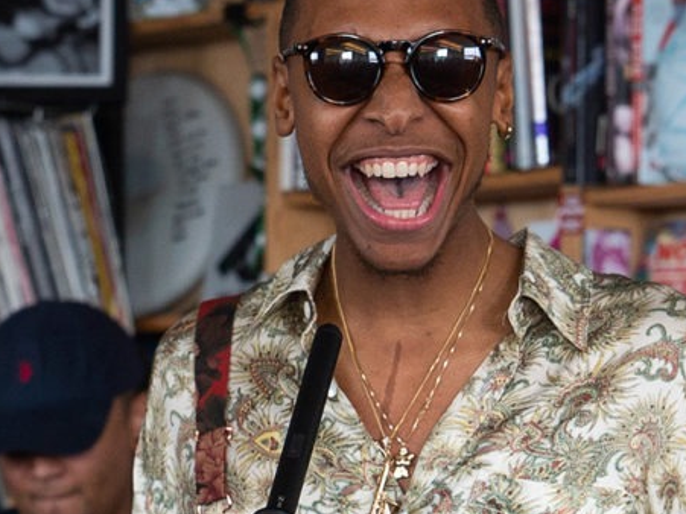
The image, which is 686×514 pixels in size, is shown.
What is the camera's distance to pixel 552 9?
13.0ft

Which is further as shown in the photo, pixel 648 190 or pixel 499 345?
pixel 648 190

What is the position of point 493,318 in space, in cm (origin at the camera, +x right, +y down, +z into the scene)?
(12, 5, 178)

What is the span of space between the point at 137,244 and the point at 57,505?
1.64 metres

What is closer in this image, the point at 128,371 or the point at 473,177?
the point at 473,177

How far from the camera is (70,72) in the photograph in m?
4.40

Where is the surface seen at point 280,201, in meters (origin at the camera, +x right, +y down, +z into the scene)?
(-0.11, -0.10, 4.30)

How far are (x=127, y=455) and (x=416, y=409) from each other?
5.06 feet

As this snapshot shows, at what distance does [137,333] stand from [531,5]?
115cm

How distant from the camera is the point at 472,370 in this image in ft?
5.76

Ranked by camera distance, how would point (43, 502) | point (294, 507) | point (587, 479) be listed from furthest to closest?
point (43, 502) > point (587, 479) > point (294, 507)

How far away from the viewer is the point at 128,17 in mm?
4524

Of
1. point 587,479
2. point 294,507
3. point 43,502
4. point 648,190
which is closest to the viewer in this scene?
point 294,507

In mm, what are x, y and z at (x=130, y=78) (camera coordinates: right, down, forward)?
(-438, -367, 4830)

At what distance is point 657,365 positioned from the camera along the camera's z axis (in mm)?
1683

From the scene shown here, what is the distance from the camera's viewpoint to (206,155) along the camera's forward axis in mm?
4650

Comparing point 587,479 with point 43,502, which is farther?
point 43,502

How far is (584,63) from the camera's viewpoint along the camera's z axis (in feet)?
12.8

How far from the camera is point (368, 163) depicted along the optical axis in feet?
5.68

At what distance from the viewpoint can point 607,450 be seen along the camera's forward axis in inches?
65.2

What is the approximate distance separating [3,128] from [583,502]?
9.44 ft

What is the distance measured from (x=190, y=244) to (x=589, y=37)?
106cm

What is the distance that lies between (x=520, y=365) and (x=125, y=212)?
3019 mm
